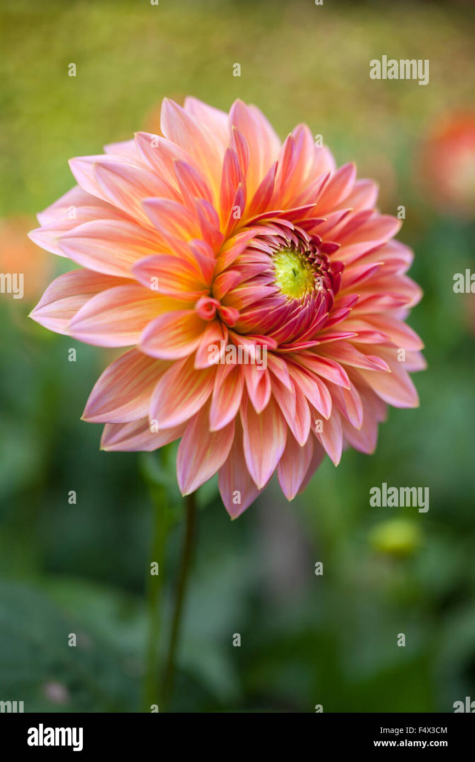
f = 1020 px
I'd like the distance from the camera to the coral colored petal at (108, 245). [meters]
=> 0.35m
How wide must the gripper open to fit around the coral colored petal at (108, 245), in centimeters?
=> 2cm
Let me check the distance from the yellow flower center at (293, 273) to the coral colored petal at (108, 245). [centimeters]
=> 7cm
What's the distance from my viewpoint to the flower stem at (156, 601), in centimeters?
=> 43cm
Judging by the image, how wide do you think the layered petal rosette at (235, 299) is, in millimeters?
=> 133mm
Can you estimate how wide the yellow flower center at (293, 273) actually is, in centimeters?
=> 2cm
